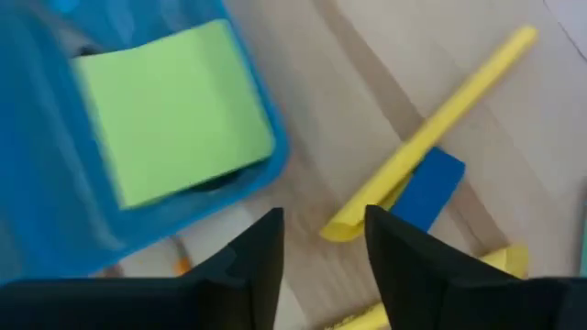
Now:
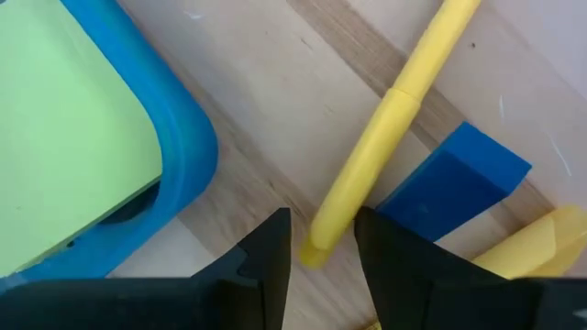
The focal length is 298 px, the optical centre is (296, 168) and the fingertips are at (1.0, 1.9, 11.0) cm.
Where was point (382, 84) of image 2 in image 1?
[404, 133]
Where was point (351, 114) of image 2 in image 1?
[382, 149]
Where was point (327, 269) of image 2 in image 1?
[343, 259]
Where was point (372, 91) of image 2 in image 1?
[397, 135]
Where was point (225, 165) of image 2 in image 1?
[288, 167]
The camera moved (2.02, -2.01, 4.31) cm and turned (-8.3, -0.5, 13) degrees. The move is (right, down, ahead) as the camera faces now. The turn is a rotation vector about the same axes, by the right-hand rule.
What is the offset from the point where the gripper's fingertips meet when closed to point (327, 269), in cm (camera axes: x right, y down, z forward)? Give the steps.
Same point in image 1: (343, 259)
Lens distortion: small
Without the rotation = (343, 259) rotated by (8.3, 0.5, -13) degrees = (358, 201)
Shift in y = 201 - 269 = -68 px
Pixels from centre = 201 - 168 = 33 px
Depth = (focal length × move down - pixels from centre × move ahead) / shift = (298 × (-2.01) - 33 × 4.31) / (-68) = (-598.98 - 142.23) / (-68) = -741.21 / (-68) = 10.9 cm
Right of the camera = (x - centre x) × depth / focal length = (327 - 296) × 10.9 / 298 = 1.1 cm
Down from the camera = (y - centre y) × depth / focal length = (269 - 168) × 10.9 / 298 = 3.7 cm
Offset = (right, down, depth) - fingertips = (1.1, 3.7, 10.9) - (1.0, 1.9, 11.0) = (0.1, 1.8, -0.1) cm
Would closing now pinch that exact spot? maybe
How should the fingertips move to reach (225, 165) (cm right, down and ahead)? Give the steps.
Same point in image 1: (288, 167)
Lens distortion: small
Without the rotation = (288, 167) rotated by (8.3, 0.5, -13) degrees = (286, 125)
Shift in x = 286 - 225 = 61 px
Pixels from centre = 286 - 296 = -10 px
Depth = (focal length × move right - pixels from centre × move ahead) / shift = (298 × 2.02 - (-10) × 4.31) / 61 = (601.96 - (-43.1)) / 61 = 645.06 / 61 = 10.6 cm
Right of the camera = (x - centre x) × depth / focal length = (225 - 296) × 10.6 / 298 = -2.5 cm
Down from the camera = (y - centre y) × depth / focal length = (165 - 168) × 10.6 / 298 = -0.1 cm
Offset = (right, down, depth) - fingertips = (-2.5, -0.1, 10.6) - (1.0, 1.9, 11.0) = (-3.5, -2.0, -0.4) cm
Would closing now pinch that exact spot? no
